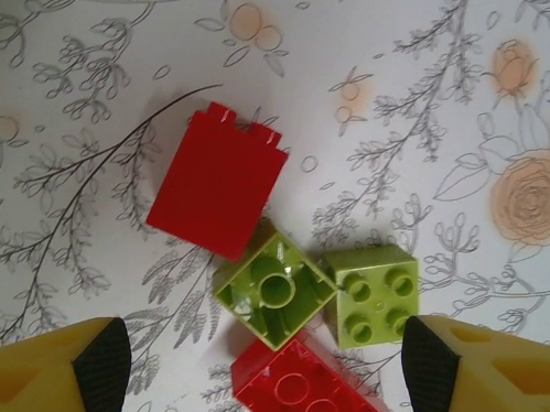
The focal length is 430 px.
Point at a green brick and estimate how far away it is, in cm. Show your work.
Pixel: (273, 290)
Edges: (239, 320), (302, 253)
Apparent size = √((302 − 239)² + (320 − 253)²) = 92 px
True size ≈ 3.2 cm
Distance = focal length × true size / apparent size = 430 × 3.2 / 92 = 15.0 cm
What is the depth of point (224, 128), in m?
0.129
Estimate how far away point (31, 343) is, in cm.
7.7
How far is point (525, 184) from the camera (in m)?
0.178
